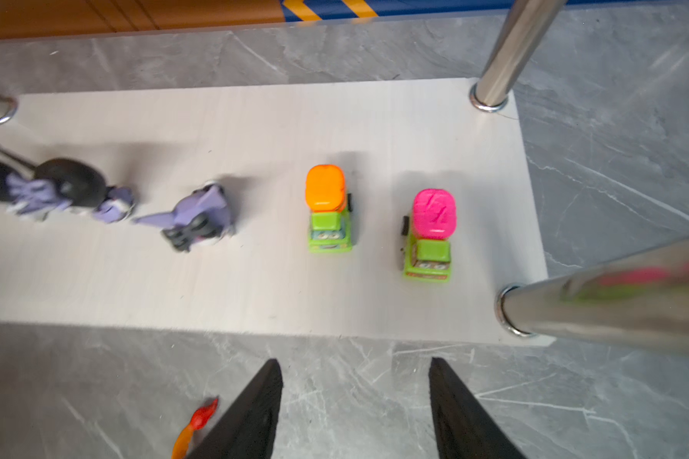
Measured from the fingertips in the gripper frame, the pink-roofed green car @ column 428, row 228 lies 4 cm right, 2 cm up and 7 cm forward.
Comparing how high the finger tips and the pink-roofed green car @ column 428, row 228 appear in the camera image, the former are lower.
